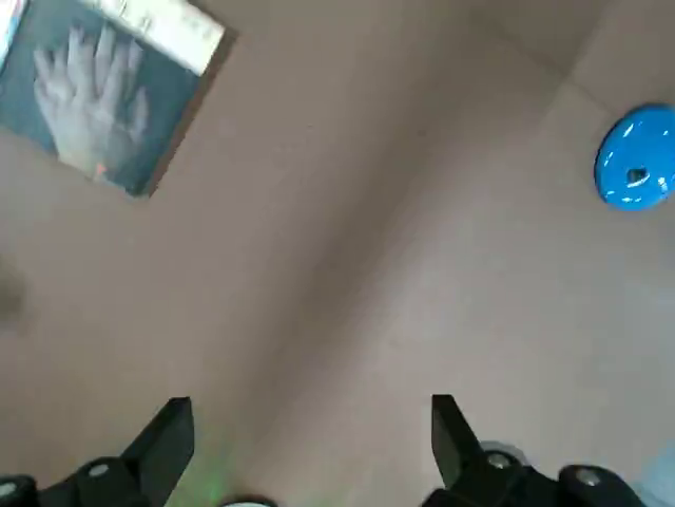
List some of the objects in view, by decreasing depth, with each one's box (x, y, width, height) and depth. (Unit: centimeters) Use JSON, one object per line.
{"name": "blue round lid", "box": [595, 105, 80, 105], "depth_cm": 53.7}
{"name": "book", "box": [0, 0, 233, 196], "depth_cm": 42.9}

